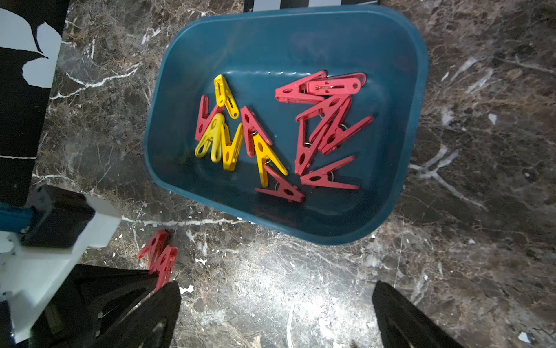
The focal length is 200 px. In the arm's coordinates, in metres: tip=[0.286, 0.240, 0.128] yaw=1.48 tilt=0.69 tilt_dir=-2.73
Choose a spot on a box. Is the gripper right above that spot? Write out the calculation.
Box: pixel (414, 90)
Going straight down, the gripper lands at: (317, 245)
Gap right in the image ~ 0.076 m
Gap up in the image ~ 0.108 m
Image right, in the arm's axes = (cos(yaw), sin(yaw)) = (cos(1.48), sin(1.48)) = (0.091, 0.996)
Image up, in the arm's axes = (-sin(yaw), cos(yaw)) = (-0.996, 0.091)
Move = gap right * image right + gap up * image up = 0.076 * (0.091, 0.996) + 0.108 * (-0.996, 0.091) = (-0.101, 0.086) m
Goal = tip + move = (0.286, 0.240) + (-0.101, 0.086) = (0.185, 0.326) m
Length of the move = sqrt((-0.101)**2 + 0.086**2) = 0.133 m
Lined up (within 0.02 m)? 0.133 >= 0.02, so no
